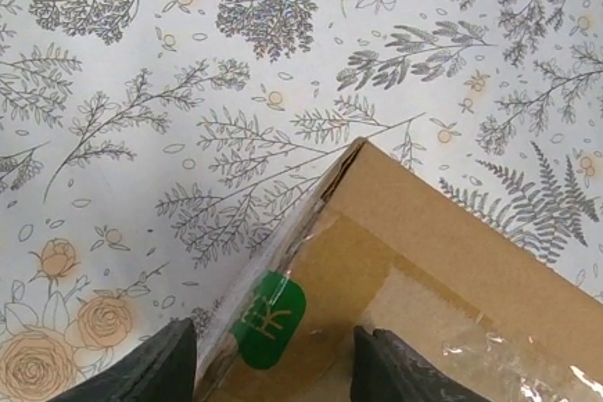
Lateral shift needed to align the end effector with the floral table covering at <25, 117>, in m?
Looks like 0.128 meters to the left.

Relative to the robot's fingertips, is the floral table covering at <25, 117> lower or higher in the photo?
In the photo, the floral table covering at <25, 117> appears higher than the robot's fingertips.

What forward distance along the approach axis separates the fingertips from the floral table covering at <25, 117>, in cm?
The floral table covering at <25, 117>: 16.8 centimeters.

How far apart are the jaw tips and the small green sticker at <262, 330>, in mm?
Something like 6 millimeters.

